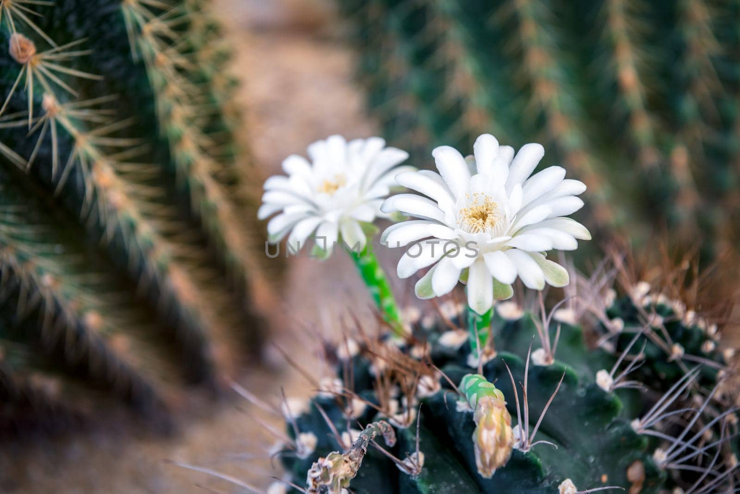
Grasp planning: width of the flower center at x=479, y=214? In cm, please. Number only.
1.1
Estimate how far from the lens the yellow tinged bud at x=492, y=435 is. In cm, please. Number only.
17.8
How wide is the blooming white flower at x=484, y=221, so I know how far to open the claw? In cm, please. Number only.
5.0
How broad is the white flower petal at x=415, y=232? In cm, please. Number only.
0.5
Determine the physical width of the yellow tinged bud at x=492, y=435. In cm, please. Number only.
0.9
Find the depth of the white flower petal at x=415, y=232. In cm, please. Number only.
19.7
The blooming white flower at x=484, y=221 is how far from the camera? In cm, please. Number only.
20.2
